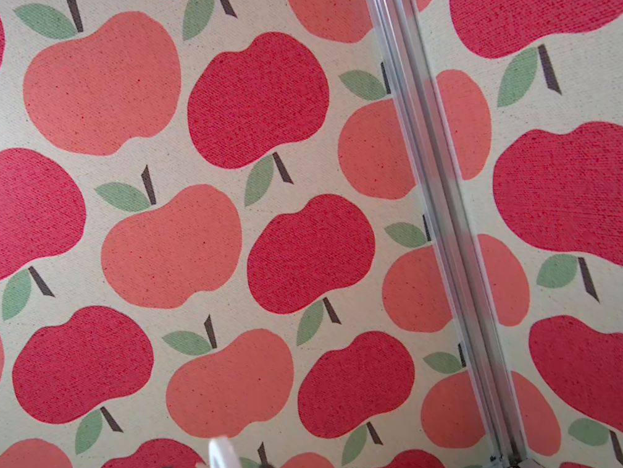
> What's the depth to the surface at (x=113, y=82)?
The depth is 46.6 centimeters.
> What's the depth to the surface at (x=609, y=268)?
The depth is 48.9 centimeters.
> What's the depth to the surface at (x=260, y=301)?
The depth is 57.6 centimeters.
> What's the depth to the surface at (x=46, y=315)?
The depth is 47.2 centimeters.
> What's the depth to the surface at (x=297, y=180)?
The depth is 57.2 centimeters.
